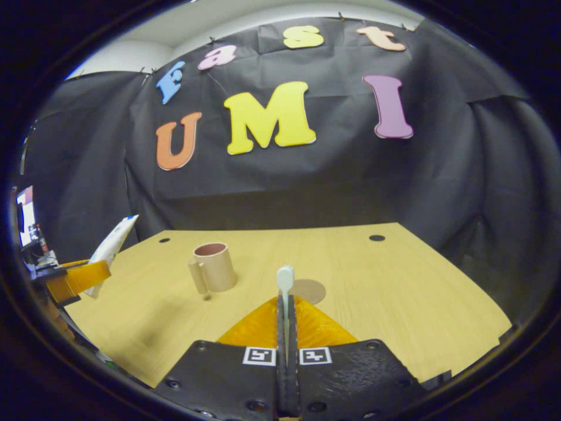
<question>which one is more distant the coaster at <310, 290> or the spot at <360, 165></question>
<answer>spot at <360, 165></answer>
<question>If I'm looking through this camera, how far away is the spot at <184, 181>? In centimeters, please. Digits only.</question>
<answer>80.4</answer>
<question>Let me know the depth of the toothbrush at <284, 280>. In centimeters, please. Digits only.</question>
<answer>13.4</answer>
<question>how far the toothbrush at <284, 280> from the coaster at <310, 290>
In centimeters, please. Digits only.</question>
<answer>25.3</answer>
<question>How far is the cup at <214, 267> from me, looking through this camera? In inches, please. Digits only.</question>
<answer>14.2</answer>
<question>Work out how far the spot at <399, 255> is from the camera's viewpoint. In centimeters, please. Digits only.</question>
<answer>42.1</answer>
